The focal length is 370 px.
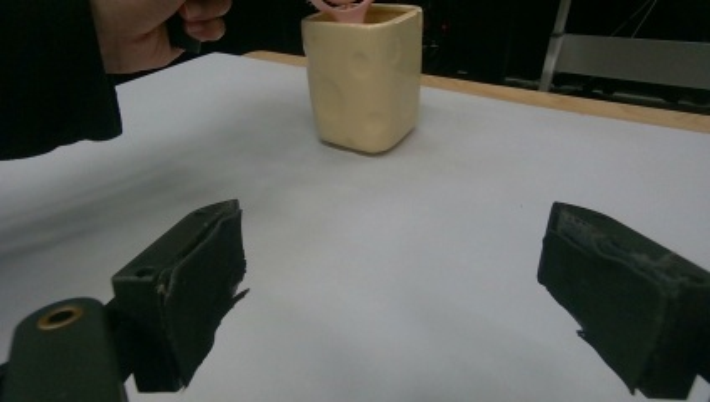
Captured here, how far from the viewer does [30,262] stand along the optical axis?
25.0cm

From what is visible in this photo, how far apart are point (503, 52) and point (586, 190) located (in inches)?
58.78

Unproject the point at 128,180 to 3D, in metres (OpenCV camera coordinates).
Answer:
(-0.205, -0.019, 0.328)

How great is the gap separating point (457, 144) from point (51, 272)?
328 millimetres

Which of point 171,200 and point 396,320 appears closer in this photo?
point 396,320

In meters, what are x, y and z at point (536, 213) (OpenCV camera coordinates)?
(0.127, 0.009, 0.253)

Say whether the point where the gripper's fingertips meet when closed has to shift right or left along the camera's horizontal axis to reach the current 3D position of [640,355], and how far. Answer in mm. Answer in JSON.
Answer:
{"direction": "right", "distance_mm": 42}

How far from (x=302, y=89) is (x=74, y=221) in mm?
298

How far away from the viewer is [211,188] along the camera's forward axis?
1.008 feet

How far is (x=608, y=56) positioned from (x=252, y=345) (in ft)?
5.544

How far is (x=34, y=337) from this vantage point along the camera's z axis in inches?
2.14

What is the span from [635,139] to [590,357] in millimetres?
243

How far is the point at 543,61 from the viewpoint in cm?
158.0

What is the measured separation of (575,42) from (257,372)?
5.561ft

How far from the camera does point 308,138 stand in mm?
367

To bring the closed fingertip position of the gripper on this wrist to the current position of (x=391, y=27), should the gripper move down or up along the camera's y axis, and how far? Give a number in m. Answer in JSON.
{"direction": "up", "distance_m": 0.134}

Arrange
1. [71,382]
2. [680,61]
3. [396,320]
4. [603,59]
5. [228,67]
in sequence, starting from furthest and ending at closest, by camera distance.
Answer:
1. [603,59]
2. [680,61]
3. [228,67]
4. [396,320]
5. [71,382]

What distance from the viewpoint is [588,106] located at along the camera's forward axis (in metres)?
0.420

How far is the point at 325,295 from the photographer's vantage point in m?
0.210

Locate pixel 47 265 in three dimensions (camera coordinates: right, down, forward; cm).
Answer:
(-20.9, 4.4, 24.6)

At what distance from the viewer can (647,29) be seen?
4.809 feet

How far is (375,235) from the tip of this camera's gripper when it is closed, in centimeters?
13.6

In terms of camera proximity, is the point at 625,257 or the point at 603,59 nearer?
the point at 625,257

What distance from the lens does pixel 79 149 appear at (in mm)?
385

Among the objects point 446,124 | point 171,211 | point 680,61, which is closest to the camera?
point 171,211

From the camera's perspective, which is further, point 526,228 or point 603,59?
point 603,59

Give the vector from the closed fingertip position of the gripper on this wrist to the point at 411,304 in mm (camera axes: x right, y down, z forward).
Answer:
(22, 51, 89)
